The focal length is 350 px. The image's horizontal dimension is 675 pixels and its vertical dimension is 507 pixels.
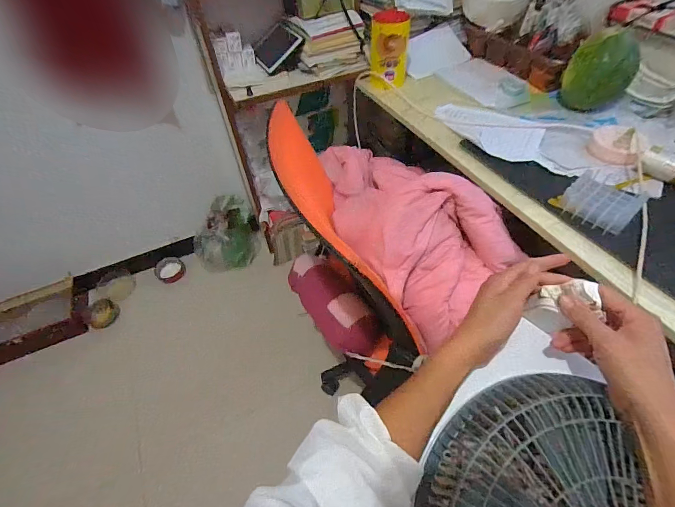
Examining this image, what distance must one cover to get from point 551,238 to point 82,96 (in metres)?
1.204

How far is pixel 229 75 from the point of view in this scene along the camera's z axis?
1112 mm

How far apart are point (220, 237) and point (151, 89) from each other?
61.1 centimetres

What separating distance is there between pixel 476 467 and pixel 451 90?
965 mm

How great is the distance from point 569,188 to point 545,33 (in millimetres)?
593

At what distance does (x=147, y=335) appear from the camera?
1.518 meters

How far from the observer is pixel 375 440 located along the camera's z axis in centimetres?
31.7

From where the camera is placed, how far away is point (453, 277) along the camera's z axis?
1.959 ft

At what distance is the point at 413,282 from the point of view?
59.7cm

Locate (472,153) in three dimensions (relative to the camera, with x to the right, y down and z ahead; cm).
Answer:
(30.4, -22.7, 78.8)

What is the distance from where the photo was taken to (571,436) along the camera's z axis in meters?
0.333

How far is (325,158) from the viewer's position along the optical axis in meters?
0.886

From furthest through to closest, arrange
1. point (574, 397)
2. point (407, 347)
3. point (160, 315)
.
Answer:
point (160, 315) → point (407, 347) → point (574, 397)

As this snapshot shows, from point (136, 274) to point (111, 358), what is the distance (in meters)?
0.345

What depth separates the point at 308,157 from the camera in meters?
0.795

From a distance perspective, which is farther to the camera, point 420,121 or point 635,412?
point 420,121

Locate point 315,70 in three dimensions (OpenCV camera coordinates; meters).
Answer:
(-0.069, -0.562, 1.056)

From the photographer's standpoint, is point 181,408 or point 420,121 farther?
point 181,408

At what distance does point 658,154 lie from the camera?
669 millimetres

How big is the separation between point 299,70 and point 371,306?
0.822 meters

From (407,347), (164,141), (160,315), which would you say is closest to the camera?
(407,347)

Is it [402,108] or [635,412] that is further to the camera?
[402,108]

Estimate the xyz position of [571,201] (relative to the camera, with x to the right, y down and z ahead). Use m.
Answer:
(0.418, -0.094, 0.630)
